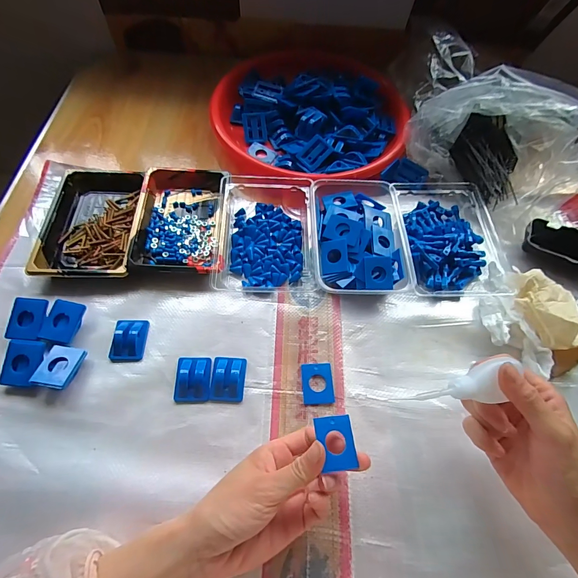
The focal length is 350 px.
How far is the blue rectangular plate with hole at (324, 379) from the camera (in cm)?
35.9
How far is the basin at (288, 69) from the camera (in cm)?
53.8
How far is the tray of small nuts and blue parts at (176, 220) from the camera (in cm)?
43.6
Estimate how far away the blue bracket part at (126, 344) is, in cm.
36.8
